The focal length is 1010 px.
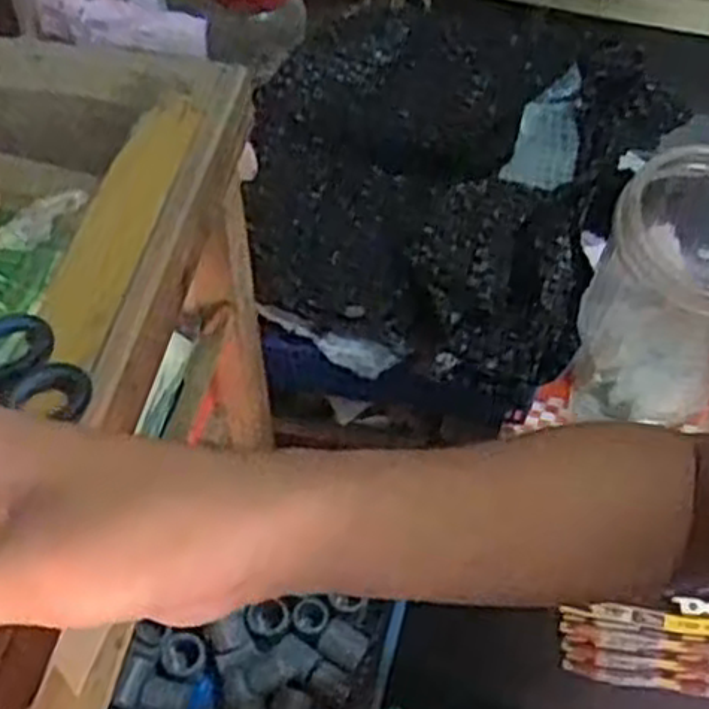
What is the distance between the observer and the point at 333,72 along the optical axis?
0.906 metres

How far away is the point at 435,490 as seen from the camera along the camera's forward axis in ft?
1.138

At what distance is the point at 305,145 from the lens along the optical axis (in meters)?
0.869

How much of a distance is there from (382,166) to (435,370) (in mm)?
227

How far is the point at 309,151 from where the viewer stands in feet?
2.845

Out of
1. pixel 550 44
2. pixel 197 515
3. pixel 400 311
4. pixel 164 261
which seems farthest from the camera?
pixel 550 44

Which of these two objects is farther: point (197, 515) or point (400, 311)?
point (400, 311)

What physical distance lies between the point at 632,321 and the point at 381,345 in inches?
9.60

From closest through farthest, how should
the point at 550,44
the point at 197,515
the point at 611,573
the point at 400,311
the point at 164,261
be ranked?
the point at 197,515
the point at 611,573
the point at 164,261
the point at 400,311
the point at 550,44

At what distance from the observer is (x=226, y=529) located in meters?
0.285

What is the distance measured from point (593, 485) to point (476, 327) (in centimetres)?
31.1

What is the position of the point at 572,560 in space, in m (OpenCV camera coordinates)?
(0.084, 0.080, 0.391)

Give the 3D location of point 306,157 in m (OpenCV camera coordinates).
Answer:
(-0.041, -0.169, 0.864)

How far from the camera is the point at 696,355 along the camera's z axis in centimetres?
81.0

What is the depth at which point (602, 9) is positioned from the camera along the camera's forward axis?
195.5 cm

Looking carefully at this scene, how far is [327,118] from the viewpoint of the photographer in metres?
0.877

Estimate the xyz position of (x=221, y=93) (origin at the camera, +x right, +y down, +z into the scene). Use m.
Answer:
(-0.075, -0.147, 0.569)

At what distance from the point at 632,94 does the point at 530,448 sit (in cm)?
53.9

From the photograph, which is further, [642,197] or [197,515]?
[642,197]

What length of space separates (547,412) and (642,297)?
12.7cm

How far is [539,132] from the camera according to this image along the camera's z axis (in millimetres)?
834

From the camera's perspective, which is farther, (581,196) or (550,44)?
(550,44)

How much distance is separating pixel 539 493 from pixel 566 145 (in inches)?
19.20
